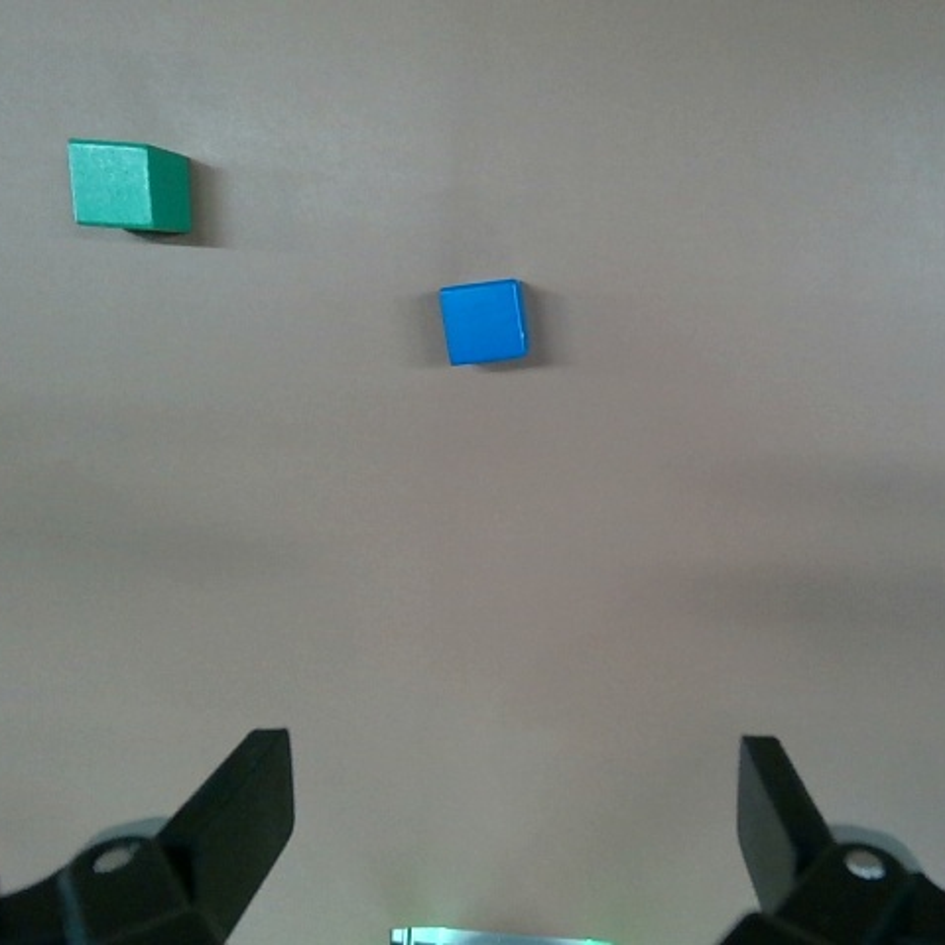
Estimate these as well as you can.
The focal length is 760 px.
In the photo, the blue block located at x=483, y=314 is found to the left of the gripper.
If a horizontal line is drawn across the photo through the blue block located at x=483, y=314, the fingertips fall below it.
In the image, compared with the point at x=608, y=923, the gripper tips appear higher.
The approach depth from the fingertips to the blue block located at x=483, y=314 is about 34 cm.
